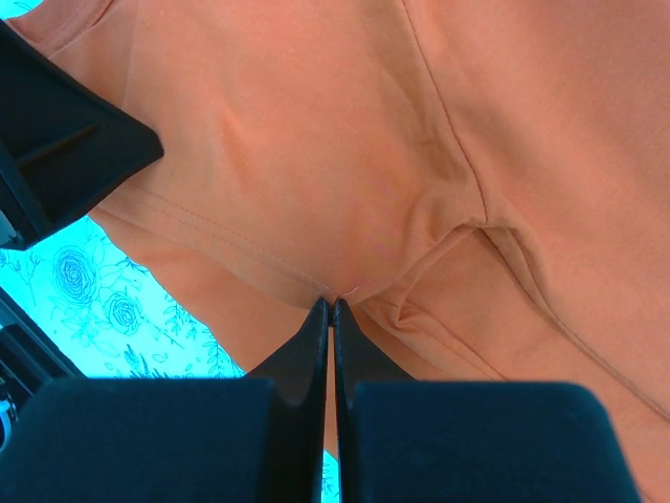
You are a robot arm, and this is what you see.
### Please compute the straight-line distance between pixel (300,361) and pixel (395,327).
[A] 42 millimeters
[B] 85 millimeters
B

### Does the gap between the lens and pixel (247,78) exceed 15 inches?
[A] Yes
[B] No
B

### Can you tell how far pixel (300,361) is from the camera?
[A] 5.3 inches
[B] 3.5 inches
B

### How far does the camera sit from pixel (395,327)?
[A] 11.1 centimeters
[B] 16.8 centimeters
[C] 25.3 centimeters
B

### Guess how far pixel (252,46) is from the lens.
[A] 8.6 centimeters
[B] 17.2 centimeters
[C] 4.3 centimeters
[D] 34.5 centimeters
B

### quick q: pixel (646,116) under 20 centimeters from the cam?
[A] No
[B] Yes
B

